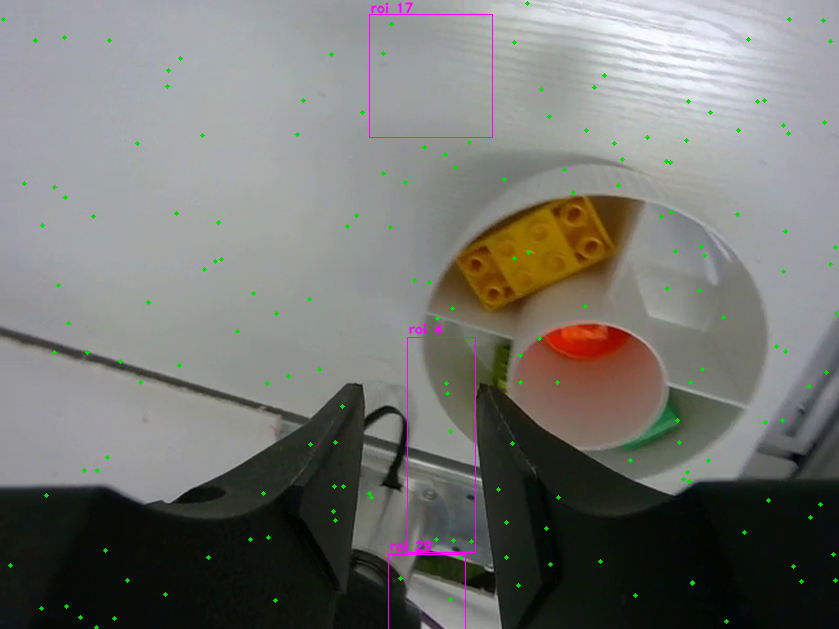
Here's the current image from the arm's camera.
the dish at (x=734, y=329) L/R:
right
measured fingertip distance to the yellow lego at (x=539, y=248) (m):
0.11
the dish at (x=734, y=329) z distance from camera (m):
0.24
